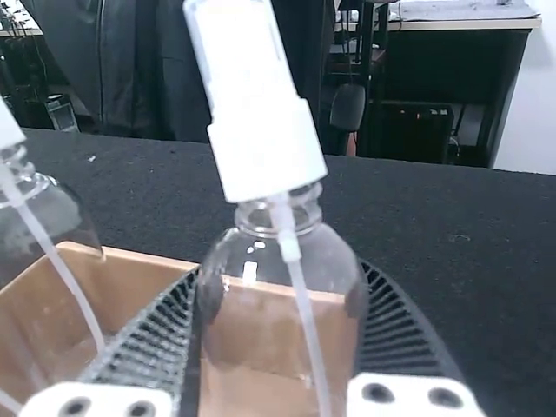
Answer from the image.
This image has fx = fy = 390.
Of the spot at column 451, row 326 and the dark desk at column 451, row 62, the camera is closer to the spot at column 451, row 326.
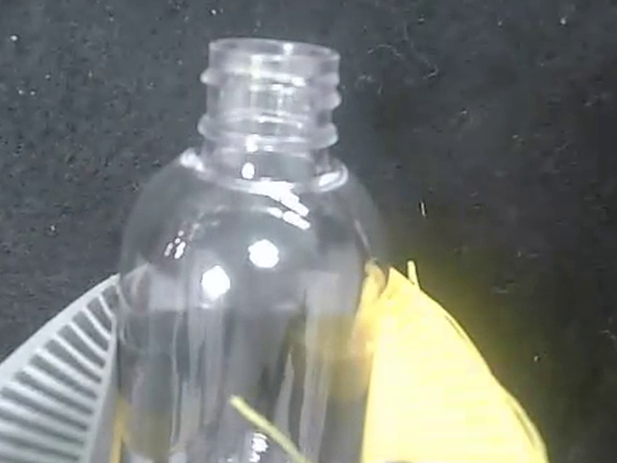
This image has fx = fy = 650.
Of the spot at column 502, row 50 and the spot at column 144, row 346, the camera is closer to the spot at column 144, row 346.
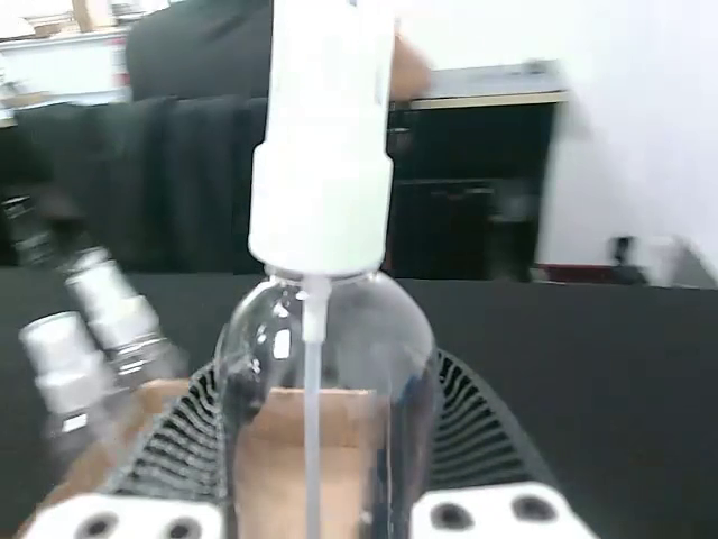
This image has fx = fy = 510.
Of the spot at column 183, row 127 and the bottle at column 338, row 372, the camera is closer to the bottle at column 338, row 372.
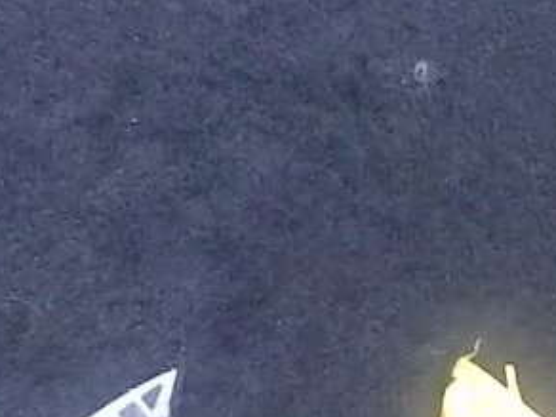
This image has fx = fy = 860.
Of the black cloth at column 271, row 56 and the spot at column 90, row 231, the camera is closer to the spot at column 90, row 231.
